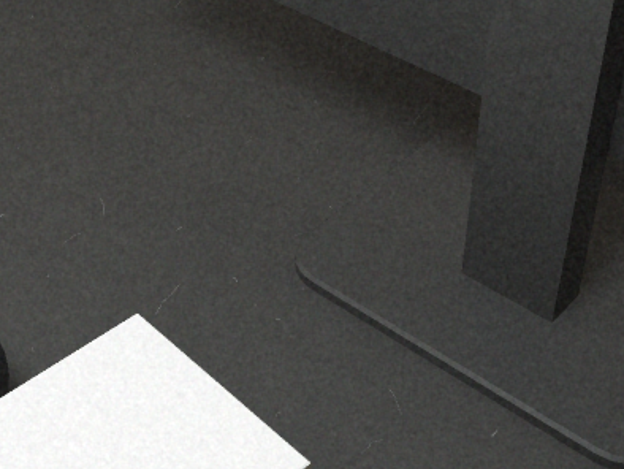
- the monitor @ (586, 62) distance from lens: 484 mm
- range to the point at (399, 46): 591 mm
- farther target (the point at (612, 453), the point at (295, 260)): the point at (295, 260)
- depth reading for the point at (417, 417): 551 mm
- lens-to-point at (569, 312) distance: 588 mm
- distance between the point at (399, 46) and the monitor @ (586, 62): 130 mm
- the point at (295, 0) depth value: 626 mm
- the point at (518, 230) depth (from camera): 564 mm
